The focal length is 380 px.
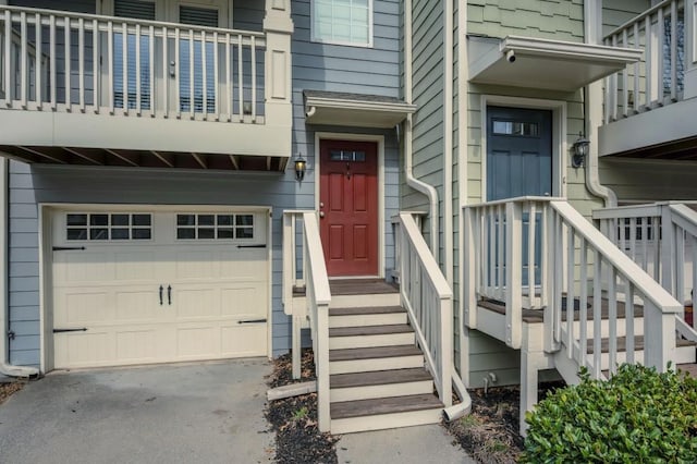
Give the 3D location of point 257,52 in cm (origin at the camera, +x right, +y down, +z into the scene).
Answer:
(-108, -212, 454)

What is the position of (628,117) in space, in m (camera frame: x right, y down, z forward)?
(2.73, -1.12, 3.73)

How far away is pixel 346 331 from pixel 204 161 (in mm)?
2414

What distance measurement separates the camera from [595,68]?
11.0 feet

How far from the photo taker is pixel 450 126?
3701 mm

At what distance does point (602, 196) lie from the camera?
3914 mm

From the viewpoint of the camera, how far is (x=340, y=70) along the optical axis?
4.86 metres

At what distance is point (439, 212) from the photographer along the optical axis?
3910mm

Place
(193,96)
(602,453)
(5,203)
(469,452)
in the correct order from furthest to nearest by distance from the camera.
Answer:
(5,203)
(193,96)
(469,452)
(602,453)

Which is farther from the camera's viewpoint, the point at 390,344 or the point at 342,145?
the point at 342,145

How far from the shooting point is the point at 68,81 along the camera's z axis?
3.22m

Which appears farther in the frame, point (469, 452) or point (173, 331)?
point (173, 331)

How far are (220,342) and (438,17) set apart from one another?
14.6ft

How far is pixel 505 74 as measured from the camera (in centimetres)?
352

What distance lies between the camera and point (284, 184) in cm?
472

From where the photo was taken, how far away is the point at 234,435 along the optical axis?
9.98 feet

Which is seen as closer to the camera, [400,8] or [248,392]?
[248,392]

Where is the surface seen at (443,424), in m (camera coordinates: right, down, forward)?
(0.78, 1.57, 3.13)

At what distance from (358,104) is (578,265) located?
2.86m

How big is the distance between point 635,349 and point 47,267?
562cm

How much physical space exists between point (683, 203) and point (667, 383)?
6.32 ft

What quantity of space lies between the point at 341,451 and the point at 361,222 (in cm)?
281

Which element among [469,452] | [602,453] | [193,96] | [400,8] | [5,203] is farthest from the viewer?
[400,8]
